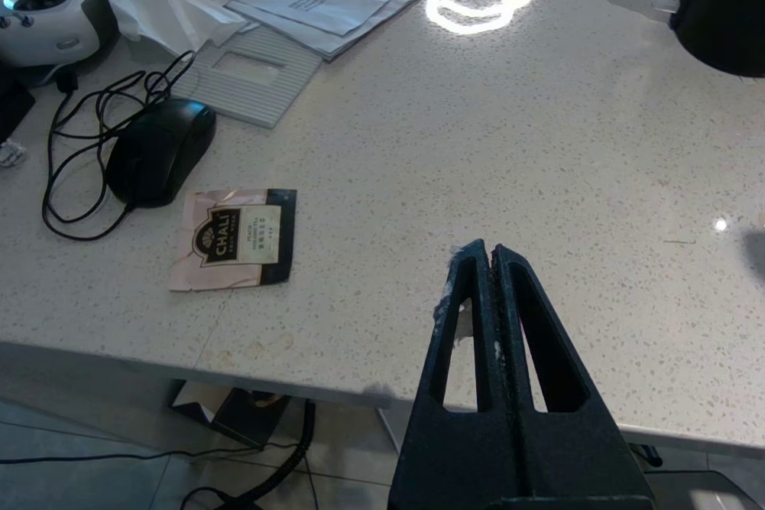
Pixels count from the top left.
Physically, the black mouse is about 0.105 metres in length.
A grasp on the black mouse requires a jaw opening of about 0.063 metres.
